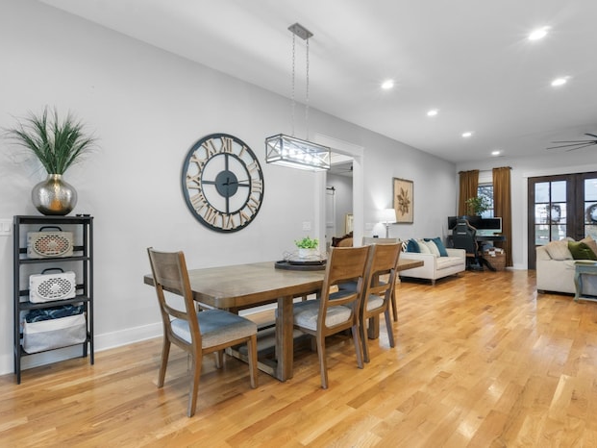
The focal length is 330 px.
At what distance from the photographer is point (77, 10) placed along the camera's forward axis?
2.60 m

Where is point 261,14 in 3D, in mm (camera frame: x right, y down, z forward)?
(-287, -1646, 2624)

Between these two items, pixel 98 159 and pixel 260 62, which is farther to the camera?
pixel 260 62

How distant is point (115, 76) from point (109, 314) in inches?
79.5

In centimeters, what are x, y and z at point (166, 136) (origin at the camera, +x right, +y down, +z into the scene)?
(-124, -82, 314)

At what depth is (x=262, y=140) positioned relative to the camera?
3.96 metres

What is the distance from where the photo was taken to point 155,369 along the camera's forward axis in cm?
238

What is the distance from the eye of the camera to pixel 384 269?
8.33 ft

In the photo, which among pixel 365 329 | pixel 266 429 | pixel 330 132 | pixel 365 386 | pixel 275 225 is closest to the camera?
pixel 266 429

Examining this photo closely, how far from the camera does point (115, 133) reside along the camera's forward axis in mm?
2838

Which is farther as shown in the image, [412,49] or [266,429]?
[412,49]

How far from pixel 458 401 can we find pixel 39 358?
2.87 m

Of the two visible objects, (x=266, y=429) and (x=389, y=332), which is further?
(x=389, y=332)

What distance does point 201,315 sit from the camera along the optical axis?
7.39ft

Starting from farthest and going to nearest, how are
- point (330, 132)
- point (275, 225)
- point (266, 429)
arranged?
point (330, 132), point (275, 225), point (266, 429)

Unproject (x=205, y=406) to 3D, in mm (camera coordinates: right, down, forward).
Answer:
(-525, 1027, 1885)

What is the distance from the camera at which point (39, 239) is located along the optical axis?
229 cm

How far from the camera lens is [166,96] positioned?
3.16 meters

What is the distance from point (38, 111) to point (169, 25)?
3.96ft

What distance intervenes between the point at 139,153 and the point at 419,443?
9.66 feet

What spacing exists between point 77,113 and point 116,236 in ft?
3.35

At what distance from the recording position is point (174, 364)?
96.0 inches

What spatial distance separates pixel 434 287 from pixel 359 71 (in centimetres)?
358
